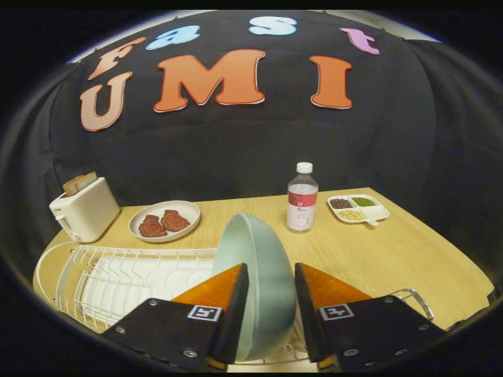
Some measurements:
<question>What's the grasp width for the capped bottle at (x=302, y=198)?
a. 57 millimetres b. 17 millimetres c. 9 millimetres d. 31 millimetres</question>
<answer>a</answer>
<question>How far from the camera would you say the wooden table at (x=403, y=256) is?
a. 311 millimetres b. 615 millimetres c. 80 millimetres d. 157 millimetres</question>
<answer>a</answer>
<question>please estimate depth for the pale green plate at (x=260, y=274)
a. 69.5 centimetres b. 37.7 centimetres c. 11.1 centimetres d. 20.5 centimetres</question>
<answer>c</answer>
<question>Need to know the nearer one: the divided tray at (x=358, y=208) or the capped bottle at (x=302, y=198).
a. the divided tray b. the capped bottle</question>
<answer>b</answer>
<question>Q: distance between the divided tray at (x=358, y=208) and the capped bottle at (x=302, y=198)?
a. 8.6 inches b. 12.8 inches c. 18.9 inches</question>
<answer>a</answer>
